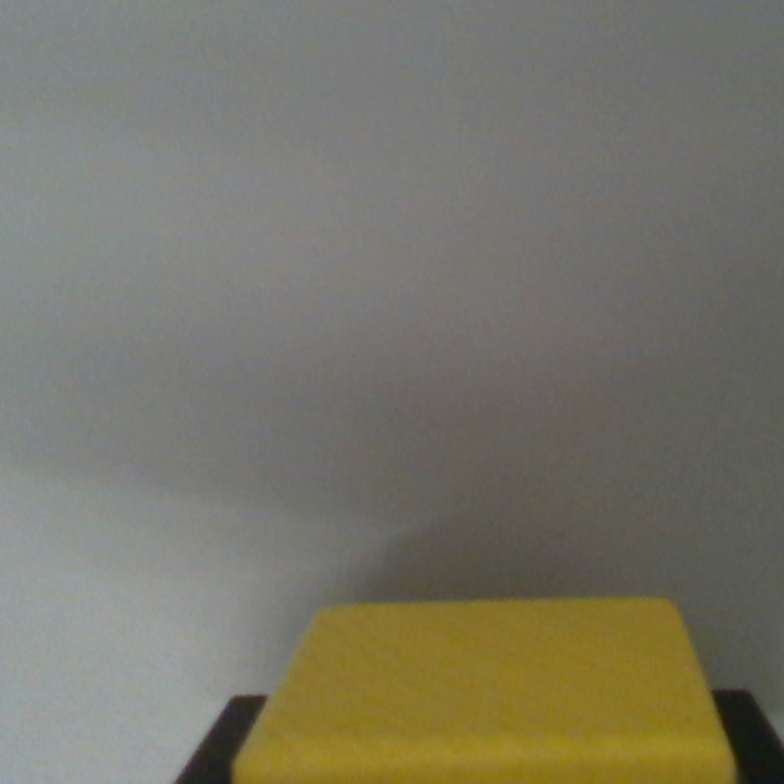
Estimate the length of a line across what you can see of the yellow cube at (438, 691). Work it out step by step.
Real size: about 4.2 cm
Endpoints: (278, 691), (709, 691)
Apparent size = 709 - 278 = 431 px
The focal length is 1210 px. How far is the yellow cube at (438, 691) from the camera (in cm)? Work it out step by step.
Depth = focal length * real size / apparent size = 1210 * 4.2 / 431 = 11.8 cm
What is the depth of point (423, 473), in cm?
15.0
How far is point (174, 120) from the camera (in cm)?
14.8
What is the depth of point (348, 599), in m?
0.151
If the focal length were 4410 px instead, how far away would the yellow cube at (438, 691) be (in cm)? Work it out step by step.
Depth = focal length * real size / apparent size = 4410 * 4.2 / 431 = 43.0 cm
